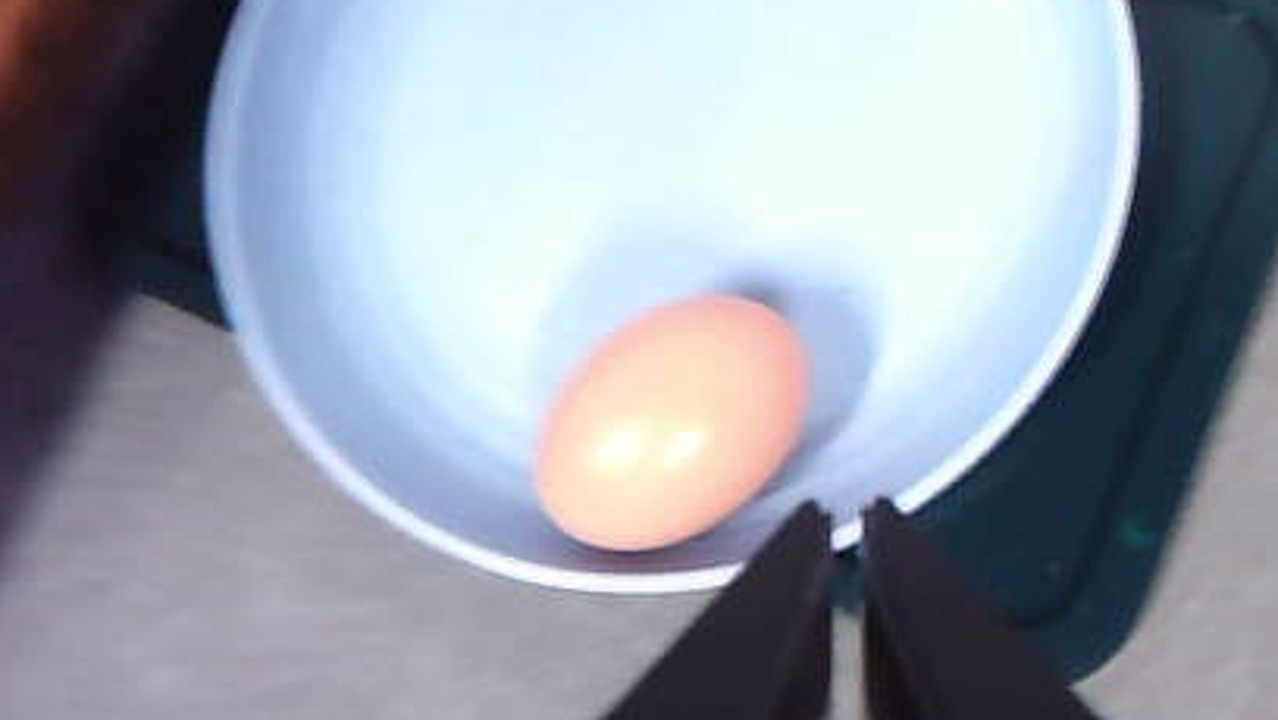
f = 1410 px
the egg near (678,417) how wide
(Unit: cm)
4.2 cm
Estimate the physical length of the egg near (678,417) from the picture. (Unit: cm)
5.8 cm
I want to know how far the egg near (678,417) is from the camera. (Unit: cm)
27.1 cm
